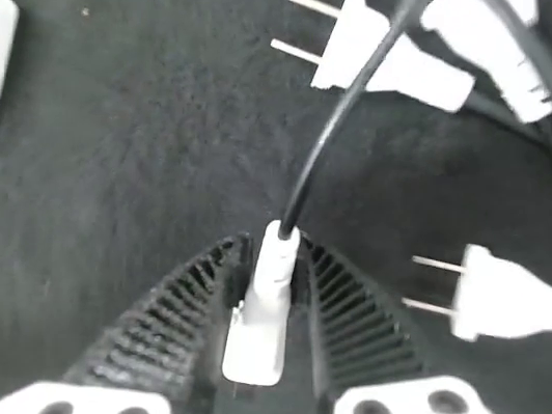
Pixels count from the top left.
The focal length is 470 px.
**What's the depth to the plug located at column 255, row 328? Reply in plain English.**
In this image, the depth of the plug located at column 255, row 328 is roughly 12.2 cm.

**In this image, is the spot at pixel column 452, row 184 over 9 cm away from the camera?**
Yes

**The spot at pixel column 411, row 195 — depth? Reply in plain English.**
In camera coordinates, the spot at pixel column 411, row 195 has a depth of 12.8 cm.

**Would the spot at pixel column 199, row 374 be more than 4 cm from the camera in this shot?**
Yes

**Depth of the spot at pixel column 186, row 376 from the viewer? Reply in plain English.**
The distance from the camera to the spot at pixel column 186, row 376 is 8.5 cm.

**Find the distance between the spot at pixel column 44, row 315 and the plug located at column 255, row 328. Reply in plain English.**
The vector from the spot at pixel column 44, row 315 to the plug located at column 255, row 328 has a length of 9.4 cm.

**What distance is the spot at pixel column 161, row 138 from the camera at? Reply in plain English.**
The camera sees the spot at pixel column 161, row 138 at a depth of 14.6 cm.

